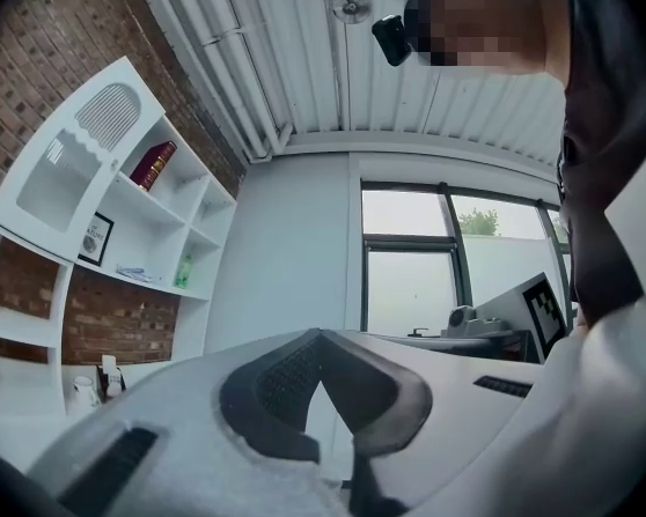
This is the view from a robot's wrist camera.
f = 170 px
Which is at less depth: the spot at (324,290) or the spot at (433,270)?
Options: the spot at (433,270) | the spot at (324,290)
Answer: the spot at (324,290)
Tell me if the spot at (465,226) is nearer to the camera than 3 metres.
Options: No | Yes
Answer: Yes
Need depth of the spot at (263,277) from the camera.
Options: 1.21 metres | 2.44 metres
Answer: 1.21 metres
